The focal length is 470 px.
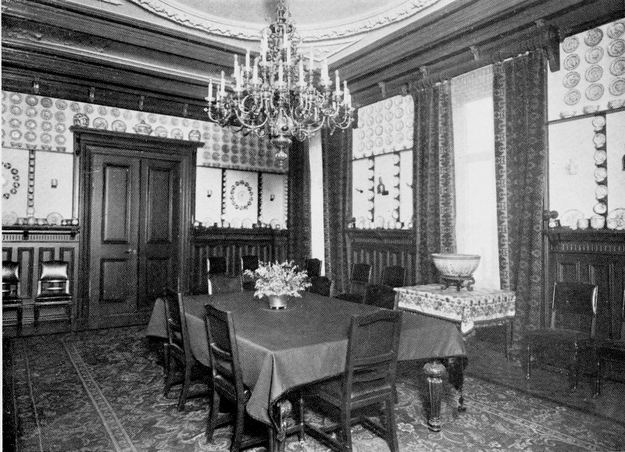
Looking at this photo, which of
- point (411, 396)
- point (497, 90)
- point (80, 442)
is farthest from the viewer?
point (497, 90)

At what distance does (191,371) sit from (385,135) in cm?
492

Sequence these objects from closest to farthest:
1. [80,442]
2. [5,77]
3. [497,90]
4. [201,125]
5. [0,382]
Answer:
[0,382]
[80,442]
[497,90]
[5,77]
[201,125]

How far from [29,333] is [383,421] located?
5223 millimetres

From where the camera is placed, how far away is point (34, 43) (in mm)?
6367

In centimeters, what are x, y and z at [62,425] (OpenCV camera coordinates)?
(-188, 151, 357)

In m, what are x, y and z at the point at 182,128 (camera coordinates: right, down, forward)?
(-2.33, -1.75, 8.50)

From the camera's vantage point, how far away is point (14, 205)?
6.98 meters

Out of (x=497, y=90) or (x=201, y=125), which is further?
(x=201, y=125)

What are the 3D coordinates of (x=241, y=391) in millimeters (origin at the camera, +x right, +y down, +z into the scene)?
(-444, 1040, 2979)

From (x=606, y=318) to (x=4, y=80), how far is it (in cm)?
824

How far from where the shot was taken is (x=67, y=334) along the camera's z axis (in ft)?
21.7

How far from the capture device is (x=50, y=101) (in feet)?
24.0

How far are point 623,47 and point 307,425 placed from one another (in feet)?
15.0

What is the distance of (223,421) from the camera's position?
3365 mm

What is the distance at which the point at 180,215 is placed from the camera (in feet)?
27.2

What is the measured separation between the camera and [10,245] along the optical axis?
6.96 m

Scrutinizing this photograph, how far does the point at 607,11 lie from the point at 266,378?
4.66m

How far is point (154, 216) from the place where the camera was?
805 cm

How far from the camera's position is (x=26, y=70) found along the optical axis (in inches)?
272

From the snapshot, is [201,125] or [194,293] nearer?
[194,293]

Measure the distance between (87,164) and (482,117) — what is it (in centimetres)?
590

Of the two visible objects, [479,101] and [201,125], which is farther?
[201,125]
